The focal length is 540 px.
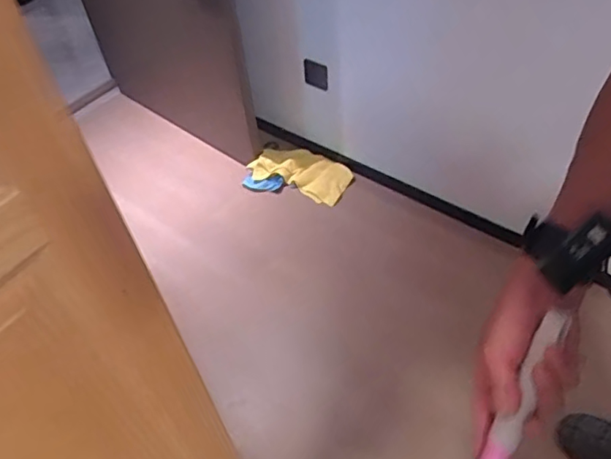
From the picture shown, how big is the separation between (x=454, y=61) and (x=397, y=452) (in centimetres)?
122.3

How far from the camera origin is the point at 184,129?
230.9 centimetres

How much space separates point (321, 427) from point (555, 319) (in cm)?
102.5

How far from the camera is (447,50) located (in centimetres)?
175.5

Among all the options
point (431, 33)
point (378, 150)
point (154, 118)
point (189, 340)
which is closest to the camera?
point (189, 340)

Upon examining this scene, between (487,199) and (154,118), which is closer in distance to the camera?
(487,199)

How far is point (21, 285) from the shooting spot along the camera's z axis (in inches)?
15.72

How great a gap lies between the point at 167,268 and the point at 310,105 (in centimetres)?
73.6

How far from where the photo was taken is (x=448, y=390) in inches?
54.73

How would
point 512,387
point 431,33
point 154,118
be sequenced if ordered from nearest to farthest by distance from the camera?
1. point 512,387
2. point 431,33
3. point 154,118

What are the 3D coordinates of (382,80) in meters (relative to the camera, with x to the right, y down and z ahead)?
(0.246, -0.474, 1.729)

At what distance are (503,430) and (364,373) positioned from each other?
1013 mm

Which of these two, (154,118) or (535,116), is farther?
(154,118)

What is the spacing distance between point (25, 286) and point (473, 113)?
176.1cm

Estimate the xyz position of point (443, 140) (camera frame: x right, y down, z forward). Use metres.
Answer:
(0.492, -0.316, 1.926)

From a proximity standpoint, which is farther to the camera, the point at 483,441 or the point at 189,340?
the point at 189,340

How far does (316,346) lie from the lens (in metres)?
1.536

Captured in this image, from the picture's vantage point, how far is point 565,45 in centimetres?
184.1

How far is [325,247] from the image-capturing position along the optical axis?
68.88 inches

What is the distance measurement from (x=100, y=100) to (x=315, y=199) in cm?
119.1

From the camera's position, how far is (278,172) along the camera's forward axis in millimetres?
1947

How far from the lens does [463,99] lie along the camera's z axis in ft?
6.158

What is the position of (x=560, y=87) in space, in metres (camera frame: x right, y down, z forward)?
(0.893, -0.499, 1.901)
